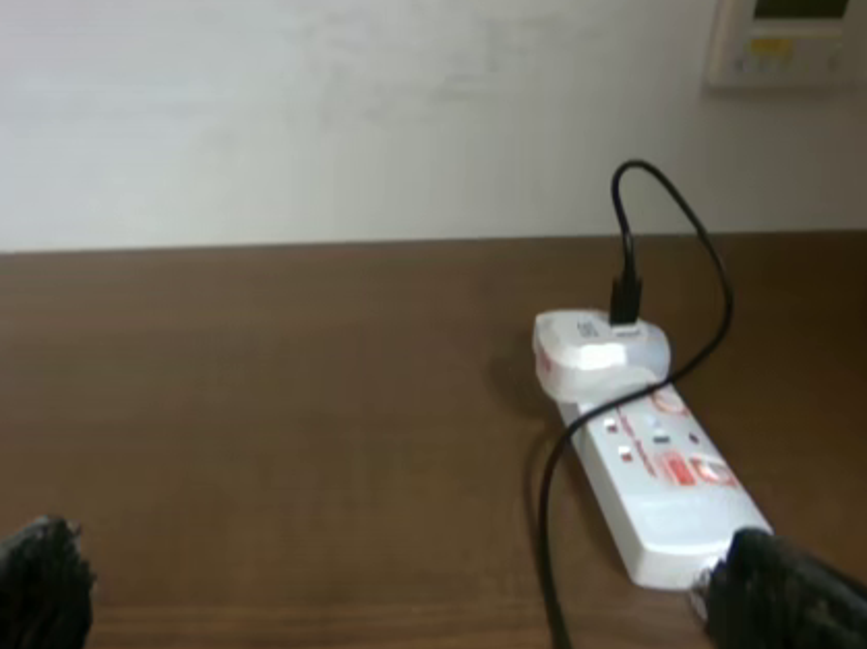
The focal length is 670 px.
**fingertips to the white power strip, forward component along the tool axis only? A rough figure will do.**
0.17m

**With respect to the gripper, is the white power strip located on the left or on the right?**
right

